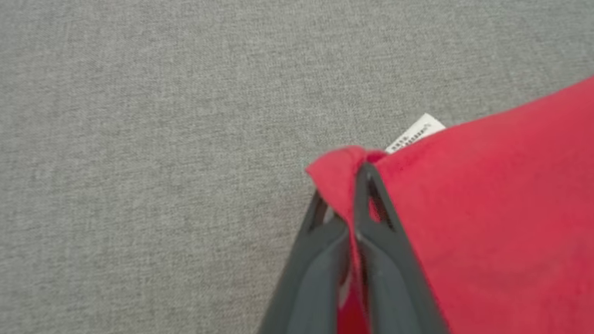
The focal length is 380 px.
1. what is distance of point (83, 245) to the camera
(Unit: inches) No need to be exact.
6 inches
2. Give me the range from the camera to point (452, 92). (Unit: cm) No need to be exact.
16 centimeters
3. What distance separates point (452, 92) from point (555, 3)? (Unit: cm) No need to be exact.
8 centimeters
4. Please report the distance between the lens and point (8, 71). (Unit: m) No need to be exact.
0.19 meters
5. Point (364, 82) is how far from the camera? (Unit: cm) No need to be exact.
16 centimeters
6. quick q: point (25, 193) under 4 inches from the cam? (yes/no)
no
